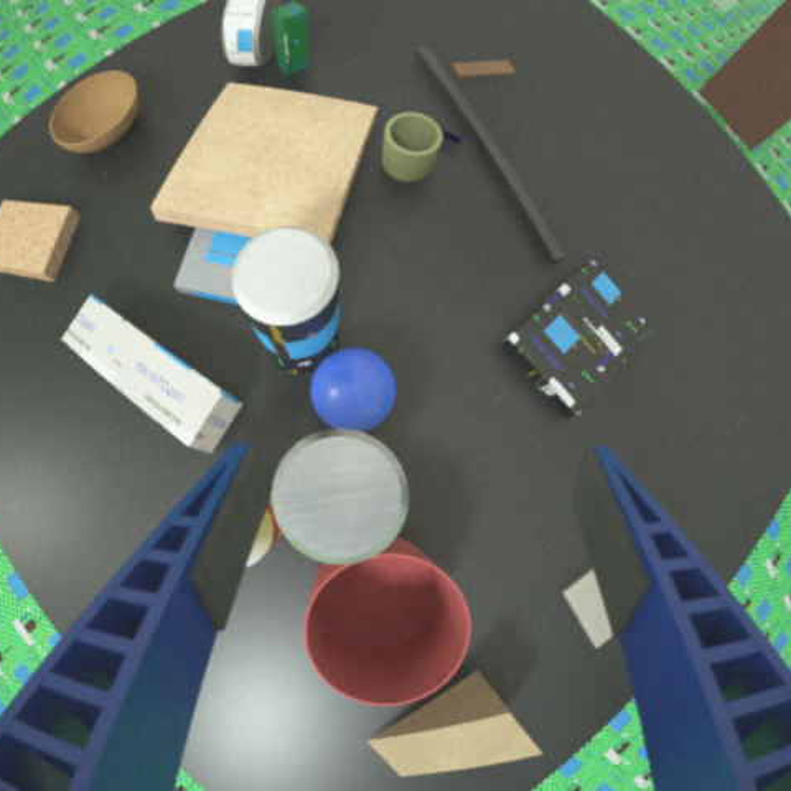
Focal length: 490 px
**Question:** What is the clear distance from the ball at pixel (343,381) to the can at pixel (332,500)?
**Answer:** 0.5 cm

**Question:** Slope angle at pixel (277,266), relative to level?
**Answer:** 0°

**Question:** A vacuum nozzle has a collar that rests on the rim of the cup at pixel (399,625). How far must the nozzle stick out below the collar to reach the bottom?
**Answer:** 8.7 cm

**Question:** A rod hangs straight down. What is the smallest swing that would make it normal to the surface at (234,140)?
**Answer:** 8°

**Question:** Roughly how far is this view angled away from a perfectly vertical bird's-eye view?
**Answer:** 10°

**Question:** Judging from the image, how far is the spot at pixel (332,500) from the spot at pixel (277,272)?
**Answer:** 11.1 cm

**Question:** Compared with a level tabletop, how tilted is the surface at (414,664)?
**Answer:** 89°

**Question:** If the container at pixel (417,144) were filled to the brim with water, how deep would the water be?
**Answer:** 3.5 cm

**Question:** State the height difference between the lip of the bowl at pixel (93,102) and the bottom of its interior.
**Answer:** 3.4 cm

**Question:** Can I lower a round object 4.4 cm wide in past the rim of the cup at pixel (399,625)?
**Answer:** yes

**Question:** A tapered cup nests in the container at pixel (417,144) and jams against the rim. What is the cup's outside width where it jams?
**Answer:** 3.9 cm

